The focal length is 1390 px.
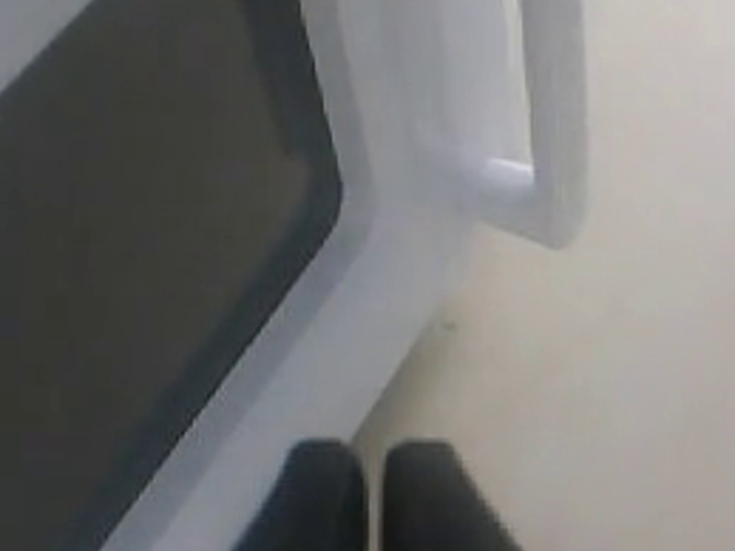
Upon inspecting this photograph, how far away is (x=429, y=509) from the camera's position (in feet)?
0.33

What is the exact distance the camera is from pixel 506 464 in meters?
0.40

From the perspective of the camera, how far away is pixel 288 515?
0.337 ft

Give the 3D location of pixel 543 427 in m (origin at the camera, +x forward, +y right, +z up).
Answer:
(0.406, 0.051, -0.044)

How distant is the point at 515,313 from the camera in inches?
17.02

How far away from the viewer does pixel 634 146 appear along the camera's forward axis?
1.529 ft

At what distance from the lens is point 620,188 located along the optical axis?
0.46 metres

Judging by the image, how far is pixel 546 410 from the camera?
1.342 feet

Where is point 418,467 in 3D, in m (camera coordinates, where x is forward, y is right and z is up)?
(0.111, 0.004, -0.015)

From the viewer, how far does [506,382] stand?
1.370 ft

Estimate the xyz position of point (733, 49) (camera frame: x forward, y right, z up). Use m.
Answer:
(0.486, 0.128, 0.079)

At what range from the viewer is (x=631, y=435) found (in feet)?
1.31
